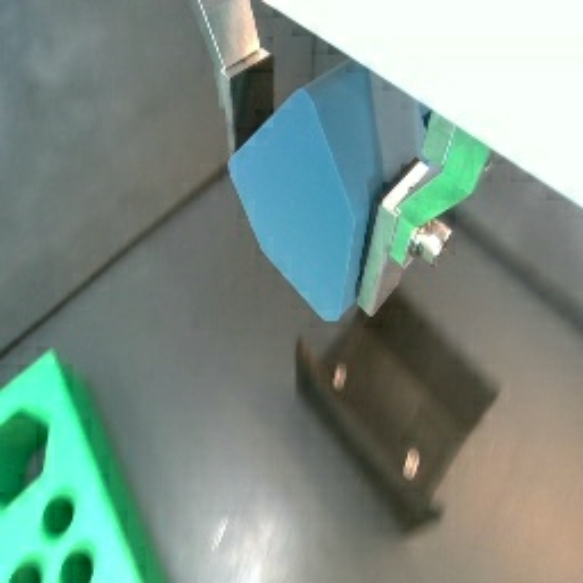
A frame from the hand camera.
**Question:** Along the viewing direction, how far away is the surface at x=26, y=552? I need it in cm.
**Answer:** About 22.7 centimeters.

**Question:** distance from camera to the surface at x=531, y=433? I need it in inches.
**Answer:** About 11.5 inches from the camera.

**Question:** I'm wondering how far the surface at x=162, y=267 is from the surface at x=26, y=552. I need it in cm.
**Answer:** The distance is about 20.9 centimeters.

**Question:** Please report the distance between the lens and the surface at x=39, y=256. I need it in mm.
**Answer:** Somewhere near 340 millimeters.

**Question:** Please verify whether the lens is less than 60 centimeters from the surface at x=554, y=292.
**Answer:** yep

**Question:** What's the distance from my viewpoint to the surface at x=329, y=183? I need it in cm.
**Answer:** Depth: 10.9 centimeters.

